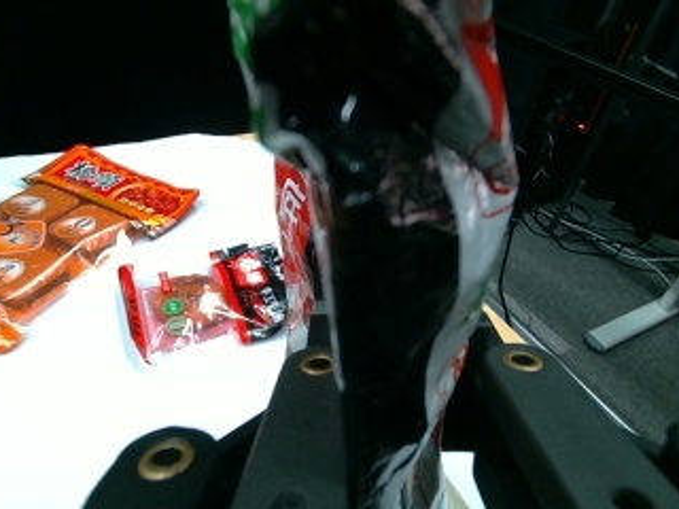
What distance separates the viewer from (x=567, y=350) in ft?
4.39

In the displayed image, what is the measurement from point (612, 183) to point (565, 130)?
1.073 ft

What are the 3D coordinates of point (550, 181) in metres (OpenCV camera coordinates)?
(0.863, -0.299, 1.857)

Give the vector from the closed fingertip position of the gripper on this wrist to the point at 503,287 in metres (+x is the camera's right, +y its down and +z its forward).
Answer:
(0.536, 0.103, 1.408)

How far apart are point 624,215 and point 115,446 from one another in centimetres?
211.1

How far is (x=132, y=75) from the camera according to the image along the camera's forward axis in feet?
3.52

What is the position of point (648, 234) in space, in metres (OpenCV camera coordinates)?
(1.256, -0.082, 1.832)

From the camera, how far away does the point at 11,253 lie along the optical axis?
42.5 centimetres

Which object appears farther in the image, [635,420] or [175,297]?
[635,420]

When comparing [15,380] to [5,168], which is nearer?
[15,380]

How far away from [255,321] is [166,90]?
0.93 meters

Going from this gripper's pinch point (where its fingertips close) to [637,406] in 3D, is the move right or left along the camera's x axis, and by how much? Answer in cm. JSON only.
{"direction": "right", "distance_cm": 79.5}

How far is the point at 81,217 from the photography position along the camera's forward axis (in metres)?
0.48

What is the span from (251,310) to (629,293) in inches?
62.31

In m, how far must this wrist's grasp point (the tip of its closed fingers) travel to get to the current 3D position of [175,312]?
0.33

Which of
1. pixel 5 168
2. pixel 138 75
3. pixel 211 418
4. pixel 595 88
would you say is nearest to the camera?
pixel 211 418

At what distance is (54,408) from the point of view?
342mm

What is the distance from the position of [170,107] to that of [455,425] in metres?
1.24

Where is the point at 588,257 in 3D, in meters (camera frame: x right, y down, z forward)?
(0.935, 0.012, 1.698)

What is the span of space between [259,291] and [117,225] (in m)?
0.17

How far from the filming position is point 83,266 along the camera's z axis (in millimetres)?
442

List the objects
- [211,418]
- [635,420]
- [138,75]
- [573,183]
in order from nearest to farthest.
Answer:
[211,418]
[138,75]
[635,420]
[573,183]

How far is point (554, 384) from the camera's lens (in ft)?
0.22

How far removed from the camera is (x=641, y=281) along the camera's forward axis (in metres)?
1.63

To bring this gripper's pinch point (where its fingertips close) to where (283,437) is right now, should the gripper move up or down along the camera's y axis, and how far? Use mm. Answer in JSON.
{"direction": "down", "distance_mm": 17}

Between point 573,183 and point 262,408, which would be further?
point 573,183

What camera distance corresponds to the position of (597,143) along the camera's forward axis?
1356 millimetres
